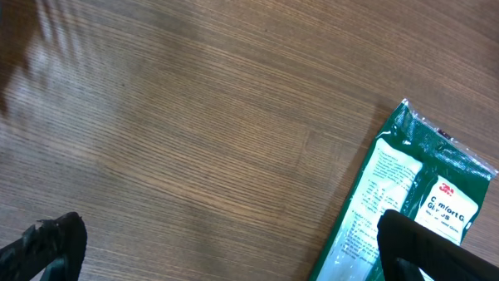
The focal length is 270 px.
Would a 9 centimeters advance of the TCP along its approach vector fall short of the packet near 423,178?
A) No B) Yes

B

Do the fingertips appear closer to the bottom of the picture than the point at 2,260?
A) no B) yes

A

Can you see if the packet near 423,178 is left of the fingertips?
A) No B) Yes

A

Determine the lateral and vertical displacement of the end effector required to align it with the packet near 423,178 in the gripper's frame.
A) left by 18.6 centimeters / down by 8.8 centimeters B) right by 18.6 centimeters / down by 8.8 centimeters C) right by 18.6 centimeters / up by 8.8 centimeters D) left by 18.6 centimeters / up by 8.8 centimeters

B

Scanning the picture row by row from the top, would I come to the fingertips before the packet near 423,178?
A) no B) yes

A

